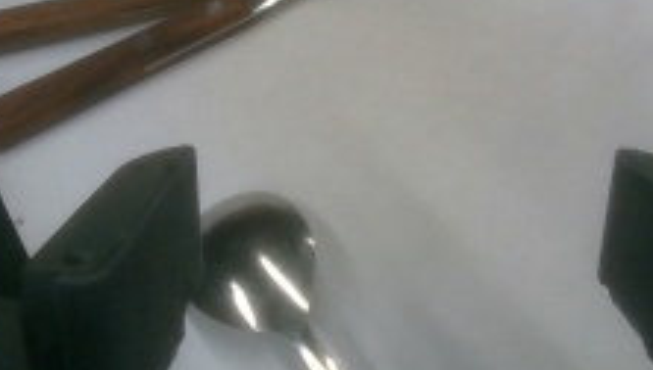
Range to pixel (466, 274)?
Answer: approx. 170 millimeters
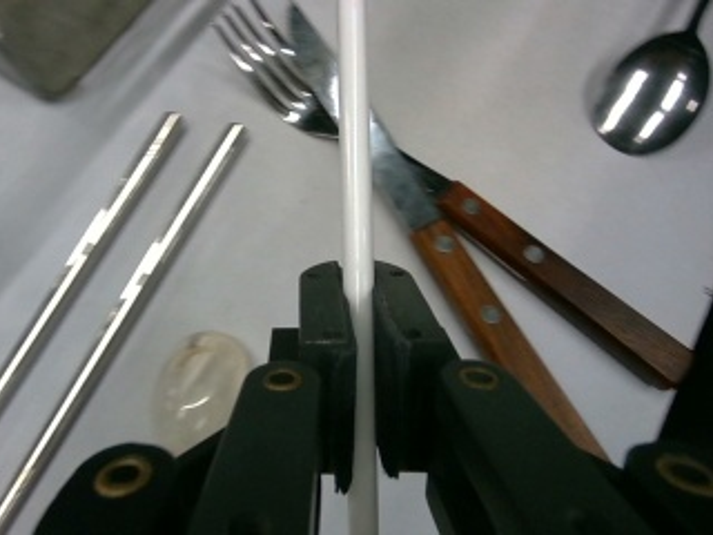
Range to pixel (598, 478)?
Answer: approx. 54 millimeters
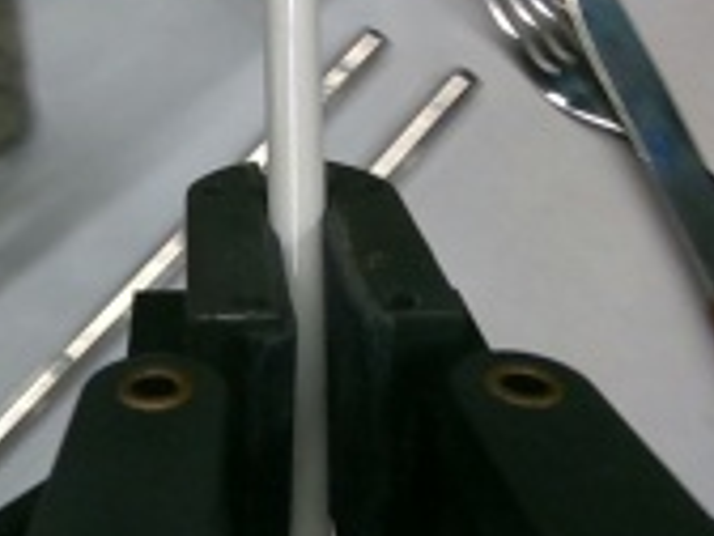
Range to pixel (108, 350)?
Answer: approx. 193 millimeters
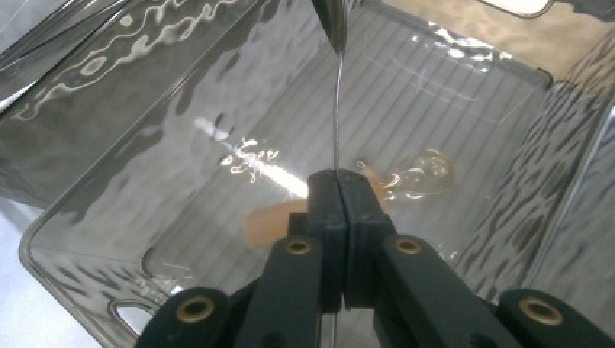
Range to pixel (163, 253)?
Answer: approx. 186 millimeters
